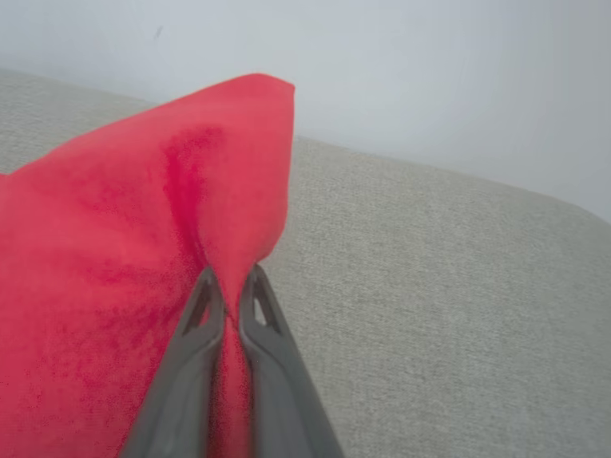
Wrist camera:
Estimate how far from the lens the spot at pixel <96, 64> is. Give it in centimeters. 41.9
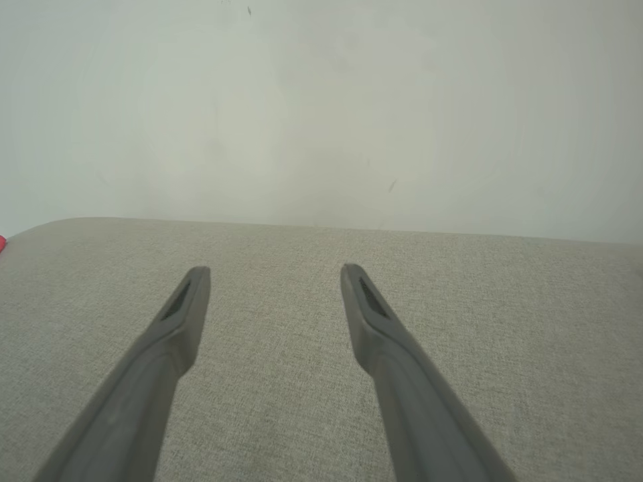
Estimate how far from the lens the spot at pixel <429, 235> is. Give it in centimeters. 34.1
